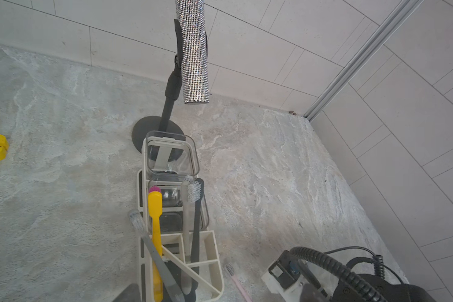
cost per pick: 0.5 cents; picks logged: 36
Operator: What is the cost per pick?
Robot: 0.5 cents
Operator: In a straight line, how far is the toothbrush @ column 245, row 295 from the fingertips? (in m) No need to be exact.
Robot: That's about 0.29 m.
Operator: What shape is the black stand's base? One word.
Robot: Round
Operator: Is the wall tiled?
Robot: Yes, it is.
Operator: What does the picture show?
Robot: A pale plastic organizer holding yellow and grey brush-like items sits on a marbled grey surface, beside a black stand with a sparkly silver piece and near a tiled wall.
